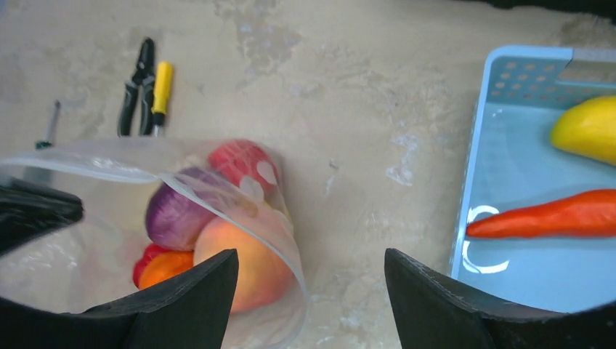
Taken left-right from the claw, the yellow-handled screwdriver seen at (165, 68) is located 20.7 centimetres to the left.
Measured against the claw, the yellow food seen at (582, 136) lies right.
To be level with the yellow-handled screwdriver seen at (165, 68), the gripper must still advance 36.3 centimetres.
